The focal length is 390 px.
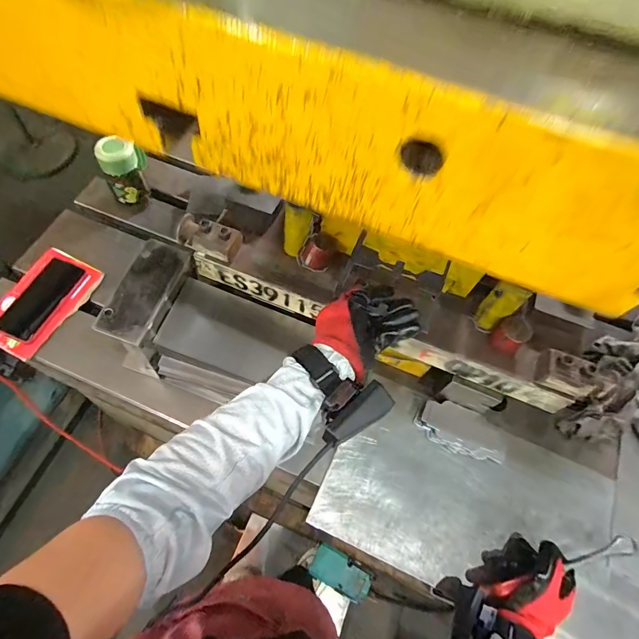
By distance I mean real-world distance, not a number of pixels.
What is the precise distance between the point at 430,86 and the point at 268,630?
55.7 centimetres

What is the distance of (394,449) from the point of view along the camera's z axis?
60.6cm

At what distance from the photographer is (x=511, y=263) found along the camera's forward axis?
0.237 meters

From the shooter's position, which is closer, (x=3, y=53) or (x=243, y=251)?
(x=243, y=251)

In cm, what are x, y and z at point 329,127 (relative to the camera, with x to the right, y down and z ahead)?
(0.4, -9.6, 21.1)

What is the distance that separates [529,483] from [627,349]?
1.017 ft

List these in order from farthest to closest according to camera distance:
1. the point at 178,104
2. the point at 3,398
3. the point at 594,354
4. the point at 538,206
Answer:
the point at 3,398, the point at 594,354, the point at 178,104, the point at 538,206

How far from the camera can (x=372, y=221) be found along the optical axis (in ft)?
0.817

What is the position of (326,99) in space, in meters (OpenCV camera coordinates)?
(0.003, -0.104, 0.201)

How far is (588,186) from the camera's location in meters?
0.188

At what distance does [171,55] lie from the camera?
0.697ft

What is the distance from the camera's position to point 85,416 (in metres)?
1.483

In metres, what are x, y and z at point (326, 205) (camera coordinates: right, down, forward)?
(0.004, -0.069, 0.253)

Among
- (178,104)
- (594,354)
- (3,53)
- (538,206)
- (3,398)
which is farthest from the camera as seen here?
(3,398)

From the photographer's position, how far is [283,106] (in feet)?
0.696

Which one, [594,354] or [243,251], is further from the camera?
[594,354]

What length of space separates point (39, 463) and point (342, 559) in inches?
43.59

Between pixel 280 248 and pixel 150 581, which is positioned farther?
pixel 280 248

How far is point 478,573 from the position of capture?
1.724 feet

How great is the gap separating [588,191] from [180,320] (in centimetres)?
50.7

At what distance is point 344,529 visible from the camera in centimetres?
54.1

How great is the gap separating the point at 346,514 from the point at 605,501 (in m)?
0.400

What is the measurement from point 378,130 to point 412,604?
1.526 m
